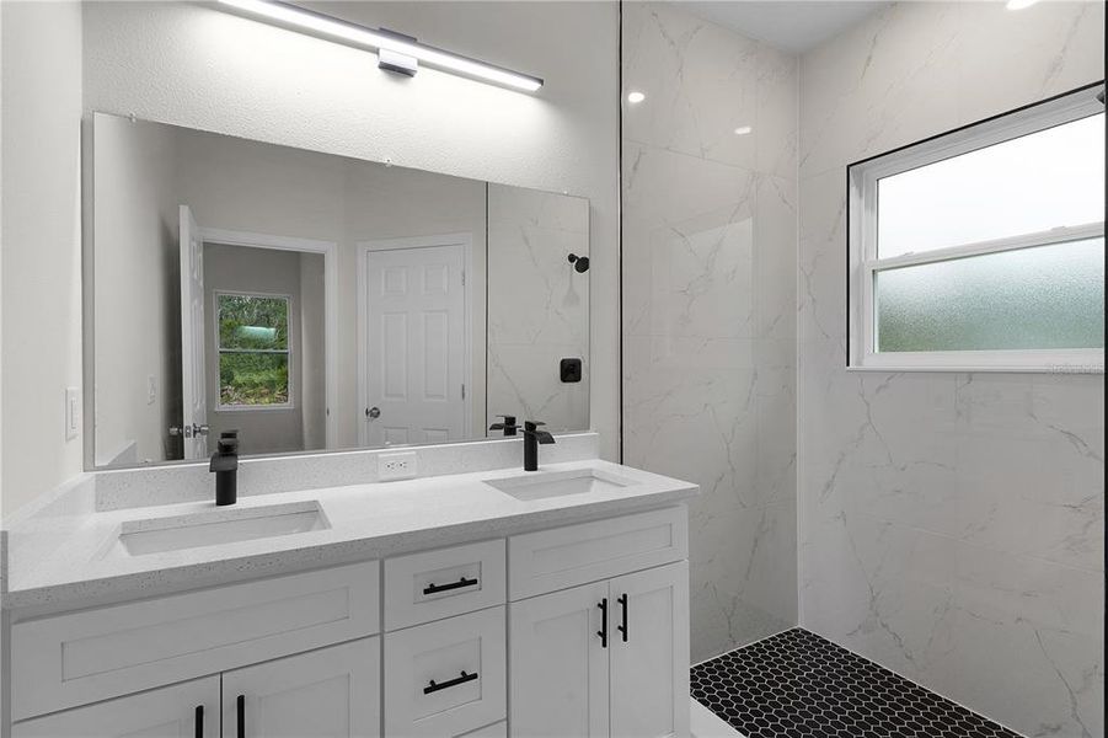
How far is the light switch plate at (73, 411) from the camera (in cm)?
133.0
